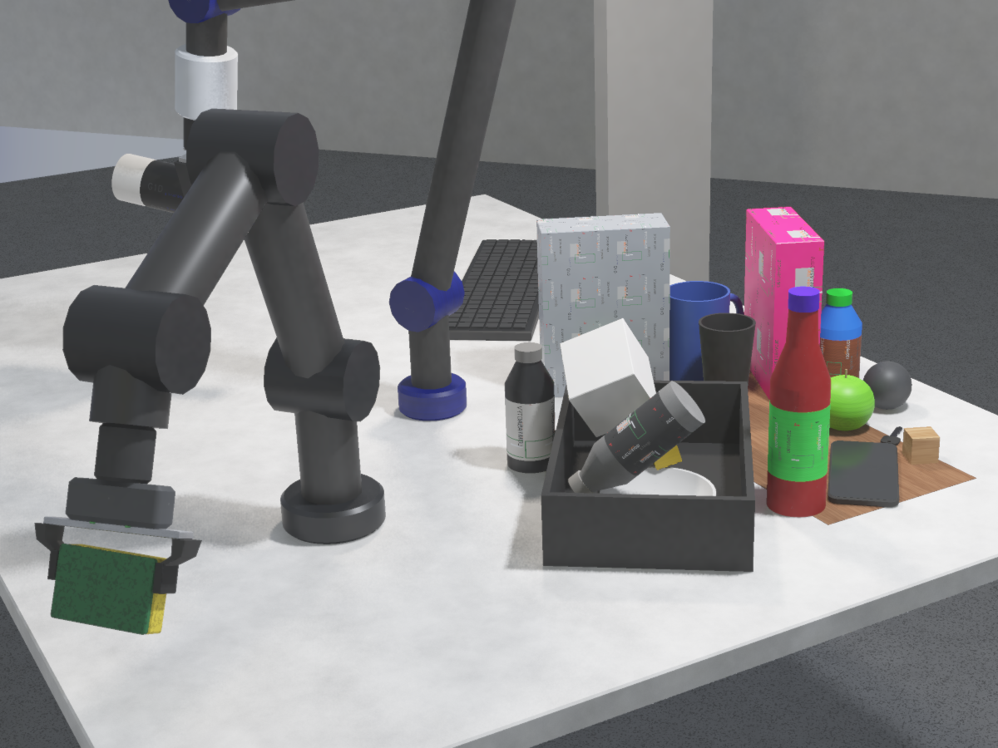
(1) Okay, the box near [606, 376] versus the surface at [830, 363]: which one's closer to the camera?
Solution: the box near [606, 376]
(2) Give the depth of the key near [892, 437] relative to the camera. Measure in feet.
Solution: about 5.7 feet
(3) Could you estimate how far the bottle near [529, 410] is from the camera? Measure in feet.
Solution: about 5.5 feet
(4) Is it the surface at [720, 443] or the surface at [906, 73] that's farther from the camera?
Solution: the surface at [906, 73]
